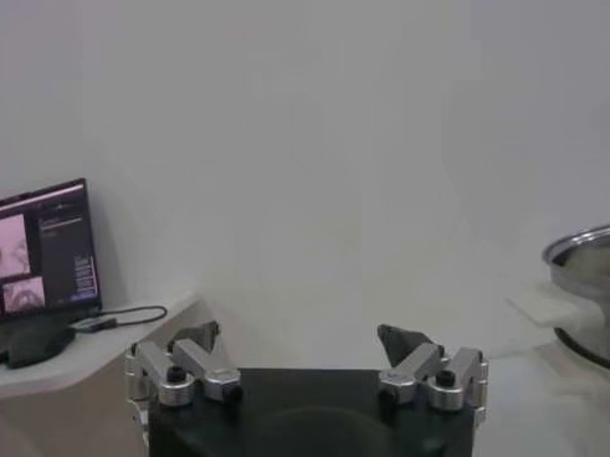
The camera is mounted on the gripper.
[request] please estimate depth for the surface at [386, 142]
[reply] 27.0 in
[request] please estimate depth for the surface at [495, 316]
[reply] 26.5 in
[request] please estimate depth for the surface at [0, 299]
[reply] 31.1 in
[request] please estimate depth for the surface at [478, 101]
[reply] 25.9 in
